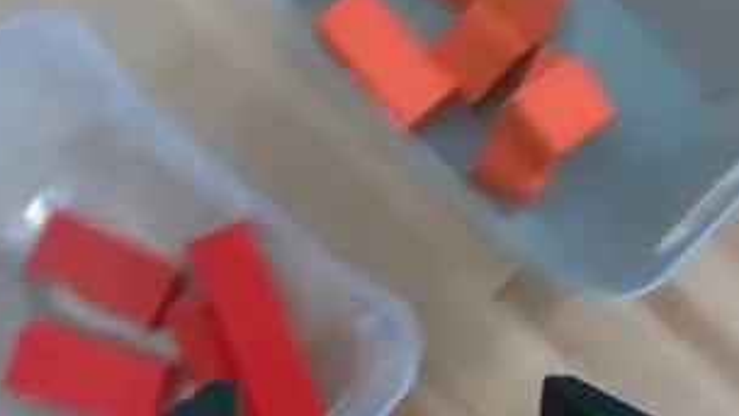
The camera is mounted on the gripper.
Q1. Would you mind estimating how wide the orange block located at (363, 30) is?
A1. 31 mm.

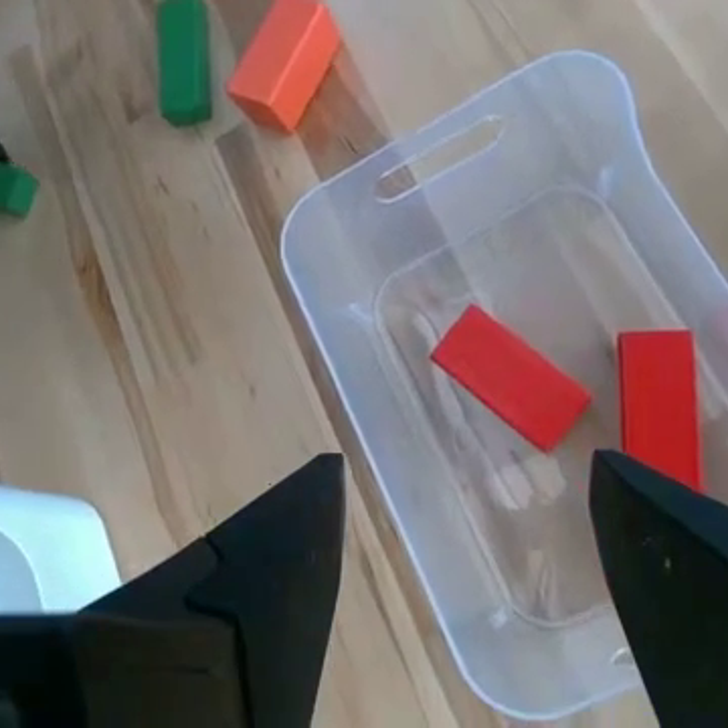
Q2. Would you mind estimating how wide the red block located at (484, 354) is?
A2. 28 mm.

